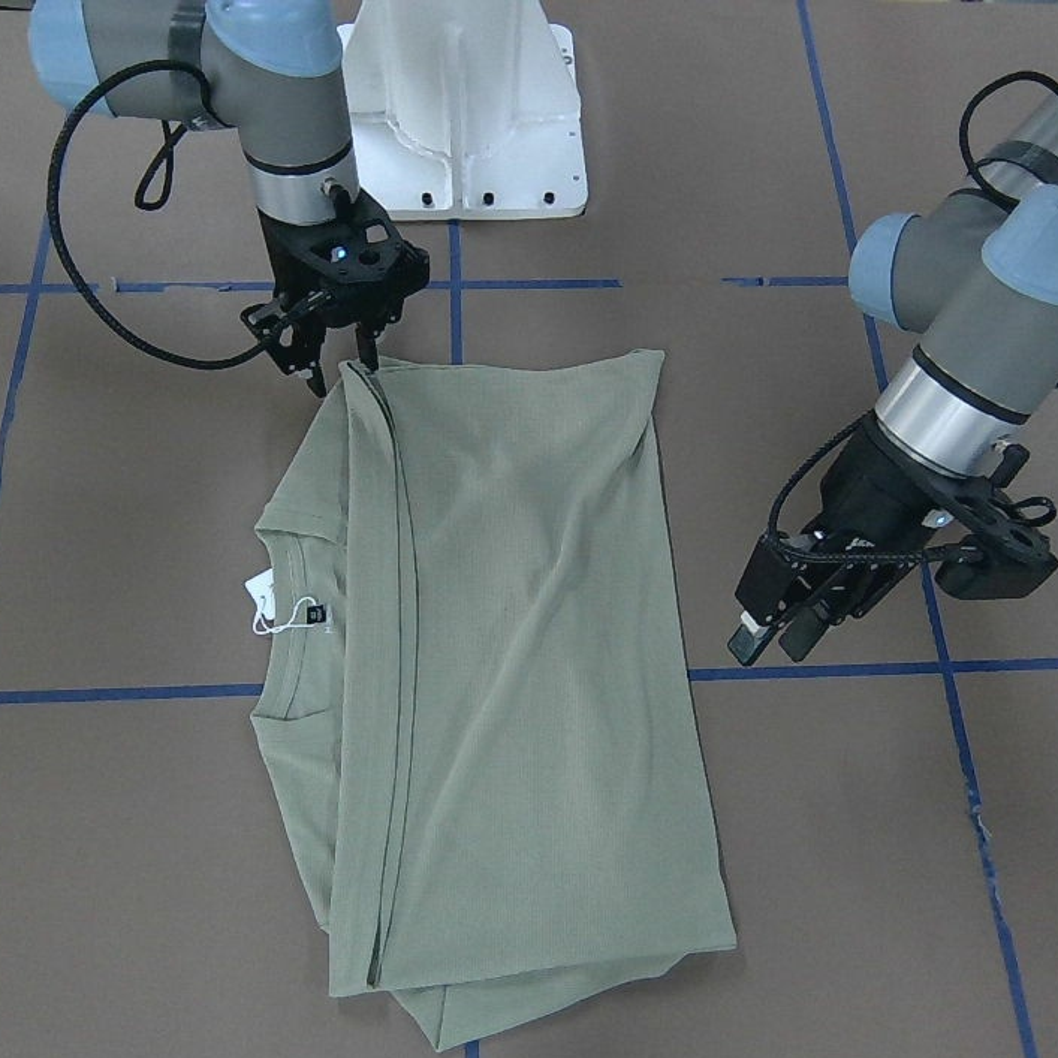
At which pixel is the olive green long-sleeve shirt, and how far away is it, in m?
(478, 717), 0.808 m
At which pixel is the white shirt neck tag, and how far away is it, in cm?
(261, 590), 85.4 cm
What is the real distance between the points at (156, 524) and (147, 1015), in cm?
38.4
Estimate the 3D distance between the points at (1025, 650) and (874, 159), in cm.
54.3
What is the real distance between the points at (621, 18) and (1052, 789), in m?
0.92
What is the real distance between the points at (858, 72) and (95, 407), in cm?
87.7
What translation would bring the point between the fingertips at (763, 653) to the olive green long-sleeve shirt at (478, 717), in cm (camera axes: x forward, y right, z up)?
9.6, -20.2, -6.0
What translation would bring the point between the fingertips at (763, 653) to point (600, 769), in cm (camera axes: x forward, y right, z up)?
8.6, -10.7, -9.9
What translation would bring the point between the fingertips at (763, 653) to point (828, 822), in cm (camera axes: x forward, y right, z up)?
9.2, 7.1, -14.1
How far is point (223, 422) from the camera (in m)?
0.92
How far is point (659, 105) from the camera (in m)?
1.12
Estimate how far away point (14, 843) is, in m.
0.77
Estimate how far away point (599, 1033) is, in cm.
72.9
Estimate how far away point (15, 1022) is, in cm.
71.9
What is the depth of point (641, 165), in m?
1.07
